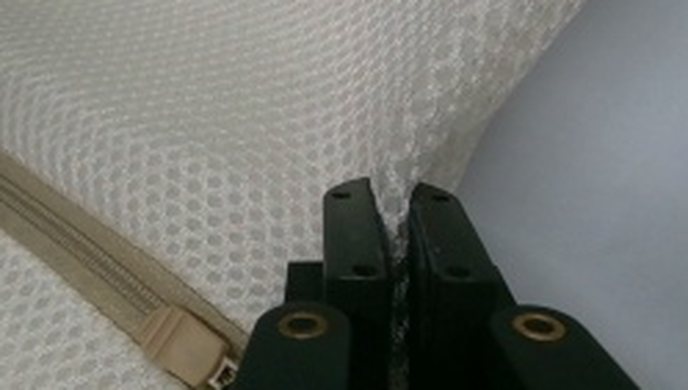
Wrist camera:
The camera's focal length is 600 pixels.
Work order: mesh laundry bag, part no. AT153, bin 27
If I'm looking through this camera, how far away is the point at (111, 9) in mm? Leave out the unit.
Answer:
176
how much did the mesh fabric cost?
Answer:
Can't tell the price of the fabric from a photo.
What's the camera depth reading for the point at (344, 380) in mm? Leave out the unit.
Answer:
61
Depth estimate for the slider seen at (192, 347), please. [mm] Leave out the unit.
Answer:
99
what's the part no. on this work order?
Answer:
AT153
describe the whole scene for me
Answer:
A black gripper with two jaws is at a piece of white mesh fabric. A tan zipper runs across the lower left of the fabric, with its slider near the bottom. The right side shows a plain pale grey-blue surface.
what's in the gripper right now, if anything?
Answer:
It looks to have a fold of white mesh fabric between its jaws.
